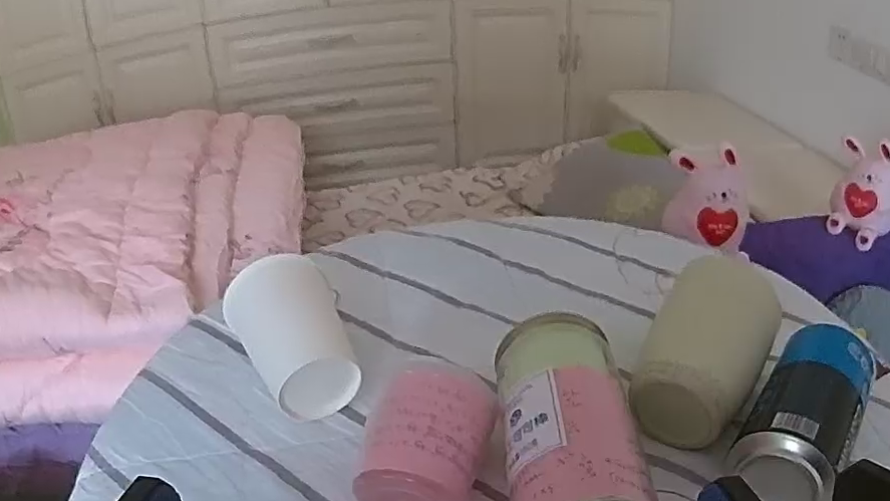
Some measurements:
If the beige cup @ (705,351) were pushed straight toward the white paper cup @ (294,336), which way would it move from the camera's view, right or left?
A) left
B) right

A

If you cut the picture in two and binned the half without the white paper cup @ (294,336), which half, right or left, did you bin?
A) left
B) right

B

